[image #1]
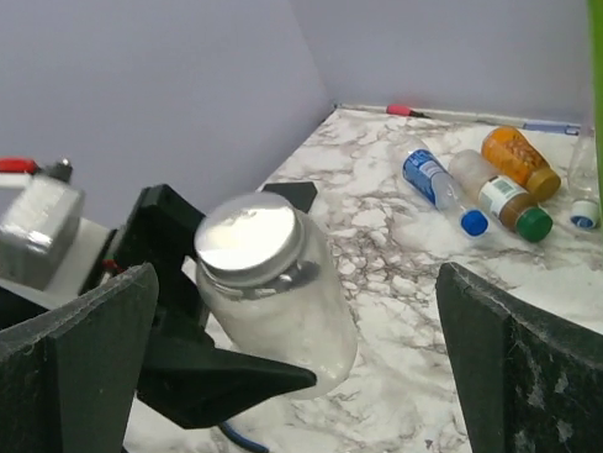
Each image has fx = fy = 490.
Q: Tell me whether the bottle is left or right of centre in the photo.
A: Right.
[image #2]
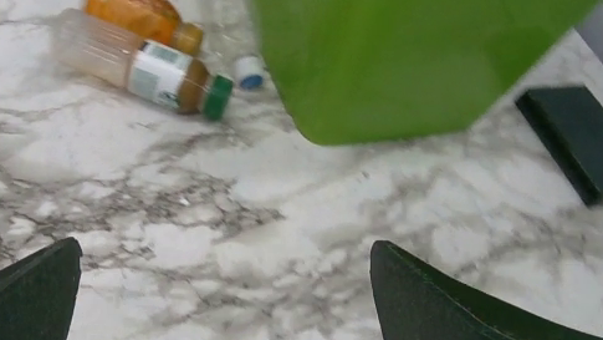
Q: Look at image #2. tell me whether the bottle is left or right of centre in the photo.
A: Left.
